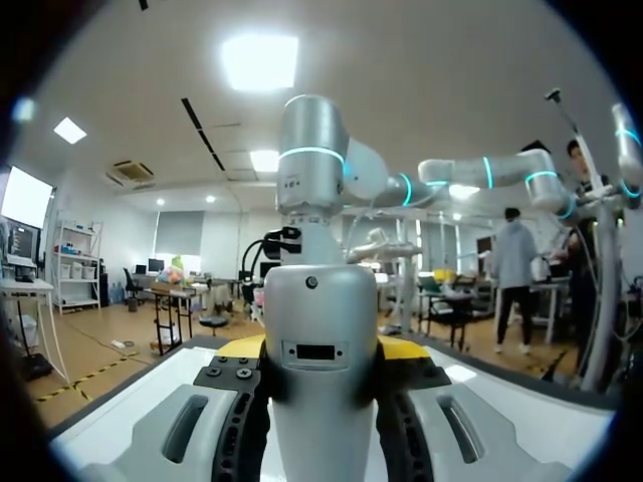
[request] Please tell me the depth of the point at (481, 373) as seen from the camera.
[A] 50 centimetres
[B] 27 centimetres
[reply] B
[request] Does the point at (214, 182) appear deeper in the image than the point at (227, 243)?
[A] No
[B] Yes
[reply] A
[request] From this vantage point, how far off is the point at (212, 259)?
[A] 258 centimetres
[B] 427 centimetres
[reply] B
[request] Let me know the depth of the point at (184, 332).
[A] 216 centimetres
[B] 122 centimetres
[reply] A
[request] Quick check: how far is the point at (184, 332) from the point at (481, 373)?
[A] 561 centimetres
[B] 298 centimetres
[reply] B
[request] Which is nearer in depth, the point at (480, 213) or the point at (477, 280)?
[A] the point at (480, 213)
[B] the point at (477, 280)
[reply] B
